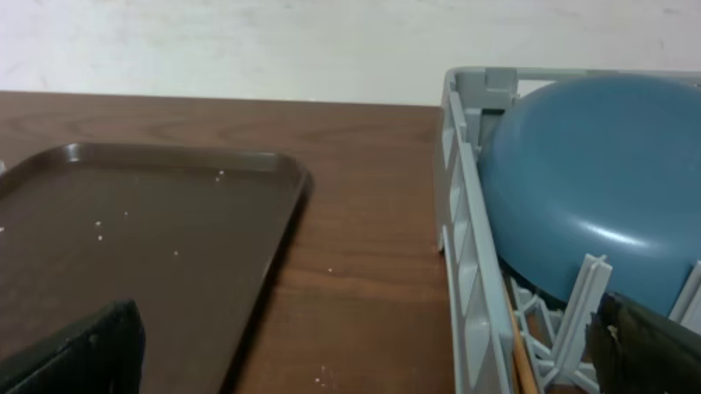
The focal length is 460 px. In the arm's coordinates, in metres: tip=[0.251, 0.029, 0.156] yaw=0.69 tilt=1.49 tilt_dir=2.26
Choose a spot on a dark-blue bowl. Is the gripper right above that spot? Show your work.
Dark-blue bowl: at (644, 185)
Spot straight below the gripper: below the picture
Offset right in the picture ≈ 0.156 m
Offset up in the picture ≈ 0.150 m
Picture right, in the arm's axes = (cos(yaw), sin(yaw)) = (cos(0.69), sin(0.69)) = (0.771, 0.637)
Picture up, in the arm's axes = (-sin(yaw), cos(yaw)) = (-0.637, 0.771)
Move = offset right × picture right + offset up × picture up = 0.156 × (0.771, 0.637) + 0.150 × (-0.637, 0.771) = (0.025, 0.215) m
Target = tip + move = (0.251, 0.029) + (0.025, 0.215) = (0.276, 0.244) m
Length of the move = √(0.025² + 0.215²) = 0.216 m
Lined up (within 0.02 m)? 0.216 ≥ 0.02, so no
